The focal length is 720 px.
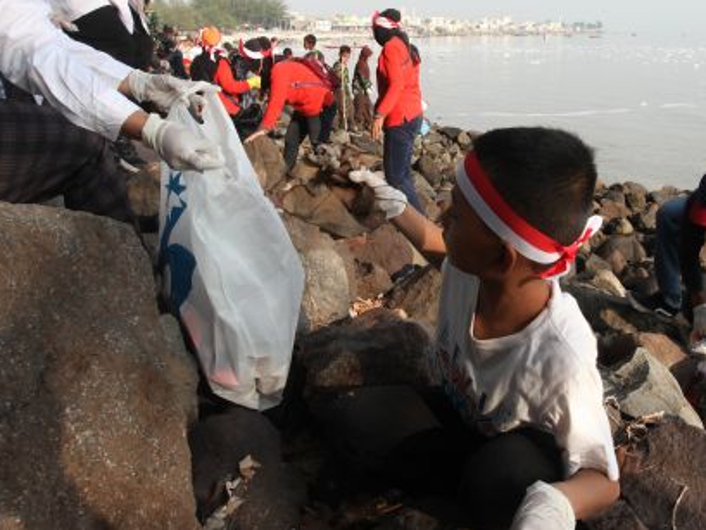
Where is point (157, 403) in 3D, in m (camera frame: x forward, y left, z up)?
(1.89, 0.48, -0.34)

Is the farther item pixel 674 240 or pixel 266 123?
pixel 266 123

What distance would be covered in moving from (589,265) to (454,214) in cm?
474

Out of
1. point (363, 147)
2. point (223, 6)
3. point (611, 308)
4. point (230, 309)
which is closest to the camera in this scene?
point (230, 309)

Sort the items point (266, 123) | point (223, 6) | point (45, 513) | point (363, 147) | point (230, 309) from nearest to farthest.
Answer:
point (45, 513)
point (230, 309)
point (266, 123)
point (363, 147)
point (223, 6)

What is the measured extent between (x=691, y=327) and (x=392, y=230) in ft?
6.68

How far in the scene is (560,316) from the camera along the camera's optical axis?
5.81 feet

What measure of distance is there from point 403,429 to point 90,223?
102 cm

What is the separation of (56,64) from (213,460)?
1168mm

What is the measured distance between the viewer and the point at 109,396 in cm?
182

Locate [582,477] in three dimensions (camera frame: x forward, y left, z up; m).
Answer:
(1.68, -0.54, -0.50)

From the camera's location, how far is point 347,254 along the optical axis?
4.12 metres

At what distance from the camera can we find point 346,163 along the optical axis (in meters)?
5.49

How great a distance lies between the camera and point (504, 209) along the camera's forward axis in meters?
1.70

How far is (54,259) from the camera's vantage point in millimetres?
1901

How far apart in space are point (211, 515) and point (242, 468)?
0.48 ft

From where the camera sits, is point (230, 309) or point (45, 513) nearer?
point (45, 513)

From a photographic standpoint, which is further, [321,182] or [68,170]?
[321,182]

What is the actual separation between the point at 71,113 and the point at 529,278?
1.32 m

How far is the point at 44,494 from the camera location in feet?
5.39

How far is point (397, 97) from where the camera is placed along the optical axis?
250 inches

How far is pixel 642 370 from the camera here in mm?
2984

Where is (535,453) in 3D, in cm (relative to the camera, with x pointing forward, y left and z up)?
(175, -45, -46)
